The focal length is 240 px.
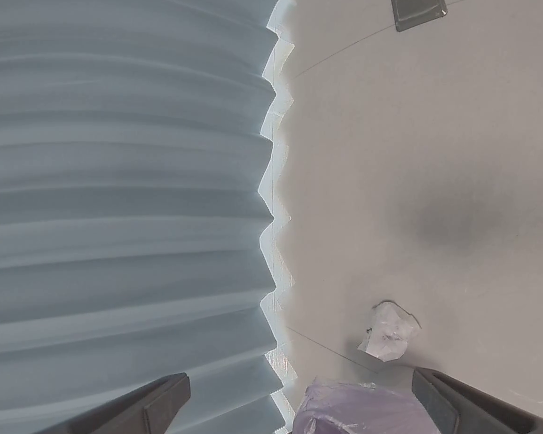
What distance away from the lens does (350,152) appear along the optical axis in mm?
534

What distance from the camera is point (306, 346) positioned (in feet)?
2.18

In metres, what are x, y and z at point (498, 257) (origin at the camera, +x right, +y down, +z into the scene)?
(0.350, 0.049, 0.275)

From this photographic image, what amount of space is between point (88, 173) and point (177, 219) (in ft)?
0.79

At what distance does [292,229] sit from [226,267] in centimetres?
22.4

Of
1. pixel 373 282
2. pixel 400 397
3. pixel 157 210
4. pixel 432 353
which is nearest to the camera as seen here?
pixel 400 397

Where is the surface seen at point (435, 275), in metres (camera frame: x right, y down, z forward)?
(0.293, 0.096, 0.366)

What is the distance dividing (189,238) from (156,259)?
104 mm

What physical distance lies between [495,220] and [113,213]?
732 millimetres

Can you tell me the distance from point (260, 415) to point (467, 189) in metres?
0.97

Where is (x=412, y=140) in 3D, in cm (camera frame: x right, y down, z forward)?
(26.0, -15.3, 40.9)

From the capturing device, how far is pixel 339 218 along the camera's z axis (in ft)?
1.86

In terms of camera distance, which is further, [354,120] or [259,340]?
[259,340]

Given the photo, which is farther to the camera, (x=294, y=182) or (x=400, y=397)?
(x=294, y=182)

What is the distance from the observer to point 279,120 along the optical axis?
0.76 metres

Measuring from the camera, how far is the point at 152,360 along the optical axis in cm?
54.9

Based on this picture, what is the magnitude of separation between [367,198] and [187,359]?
2.048 ft

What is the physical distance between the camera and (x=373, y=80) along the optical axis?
1.565 ft

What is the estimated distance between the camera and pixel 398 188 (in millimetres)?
436

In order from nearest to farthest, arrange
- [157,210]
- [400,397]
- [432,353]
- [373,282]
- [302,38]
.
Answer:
[400,397] → [432,353] → [373,282] → [157,210] → [302,38]

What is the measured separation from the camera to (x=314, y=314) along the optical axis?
0.64 metres

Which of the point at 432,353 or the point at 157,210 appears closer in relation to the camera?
the point at 432,353

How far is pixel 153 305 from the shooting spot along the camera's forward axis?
529 millimetres
